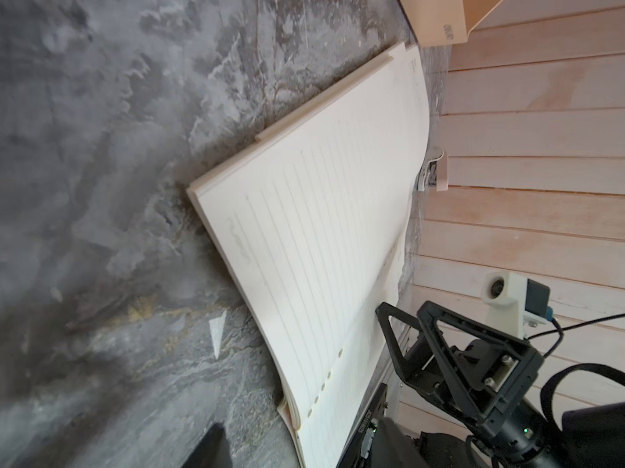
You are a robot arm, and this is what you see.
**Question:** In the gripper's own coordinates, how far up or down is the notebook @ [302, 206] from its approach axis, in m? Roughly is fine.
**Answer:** 0.04 m up

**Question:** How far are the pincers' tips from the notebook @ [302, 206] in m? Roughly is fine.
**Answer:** around 0.10 m

